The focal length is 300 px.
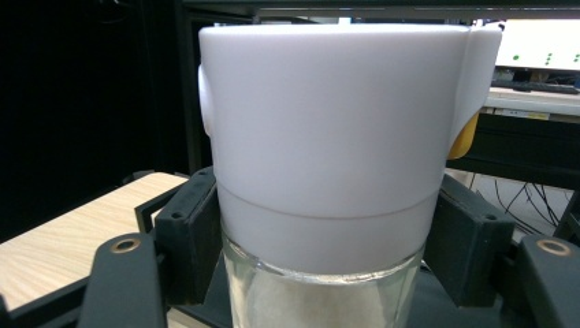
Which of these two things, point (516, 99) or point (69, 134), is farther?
point (516, 99)

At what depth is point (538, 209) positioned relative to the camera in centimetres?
146.8

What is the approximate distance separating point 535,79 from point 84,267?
2070 mm

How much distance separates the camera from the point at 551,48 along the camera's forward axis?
1.465 metres

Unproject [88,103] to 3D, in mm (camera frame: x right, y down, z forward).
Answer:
(-863, -261, 1265)

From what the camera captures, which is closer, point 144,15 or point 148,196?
point 148,196

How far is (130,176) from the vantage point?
5.131 feet

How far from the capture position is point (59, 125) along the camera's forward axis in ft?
3.842

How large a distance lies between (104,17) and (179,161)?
2.492ft

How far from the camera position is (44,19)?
1.082 metres

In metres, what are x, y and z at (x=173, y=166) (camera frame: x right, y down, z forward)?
(-0.645, 0.011, 1.644)

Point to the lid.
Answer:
[328, 137]

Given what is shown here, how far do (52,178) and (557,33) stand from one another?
7.756 ft

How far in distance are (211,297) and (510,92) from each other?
5.413 ft

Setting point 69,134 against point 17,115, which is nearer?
point 17,115

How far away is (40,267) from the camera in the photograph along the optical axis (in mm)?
394

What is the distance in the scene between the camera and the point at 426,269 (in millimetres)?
396

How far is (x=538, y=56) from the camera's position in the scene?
1.499 m
